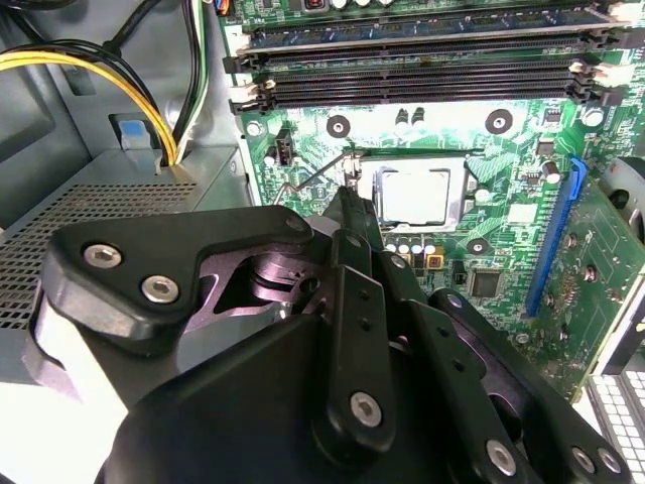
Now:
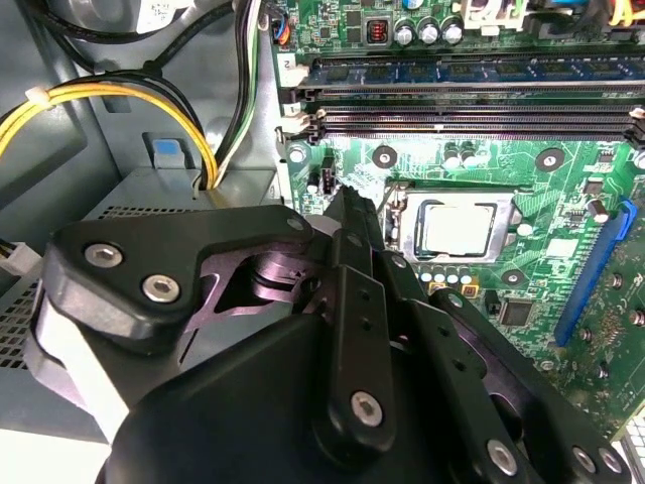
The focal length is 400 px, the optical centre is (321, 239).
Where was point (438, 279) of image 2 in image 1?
[403, 250]
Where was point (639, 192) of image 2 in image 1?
[591, 151]
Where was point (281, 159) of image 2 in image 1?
[242, 135]
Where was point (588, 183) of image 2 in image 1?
[539, 143]
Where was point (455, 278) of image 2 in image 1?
[419, 249]
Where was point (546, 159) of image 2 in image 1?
[496, 121]
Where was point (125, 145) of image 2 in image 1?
[94, 128]
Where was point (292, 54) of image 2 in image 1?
[239, 26]
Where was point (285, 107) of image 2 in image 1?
[234, 78]
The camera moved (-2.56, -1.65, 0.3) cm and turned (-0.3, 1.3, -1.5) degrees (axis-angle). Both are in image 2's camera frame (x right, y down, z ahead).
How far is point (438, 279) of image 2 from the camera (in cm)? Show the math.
Same point in image 1: (403, 250)
Lens distortion: small
Corrected for the turn = (403, 250) rotated by (0.3, -1.3, 1.5) degrees = (393, 250)
Parallax in x = 393 - 438 = -45 px
Pixels from centre = 393 - 321 = 72 px
Depth = (focal length · move right - pixels from centre · move ahead) / parallax = (400 · (-2.56) - 72 · 0.3) / (-45) = (-1024 - 21.6) / (-45) = -1045.6 / (-45) = 23.2 cm
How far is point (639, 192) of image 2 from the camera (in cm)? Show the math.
Same point in image 1: (591, 151)
Lens distortion: small
Corrected for the turn = (591, 151) rotated by (0.3, -1.3, 1.5) degrees = (580, 157)
Parallax in x = 580 - 639 = -59 px
Pixels from centre = 580 - 321 = 259 px
Depth = (focal length · move right - pixels from centre · move ahead) / parallax = (400 · (-2.56) - 259 · 0.3) / (-59) = (-1024 - 77.7) / (-59) = -1101.7 / (-59) = 18.7 cm
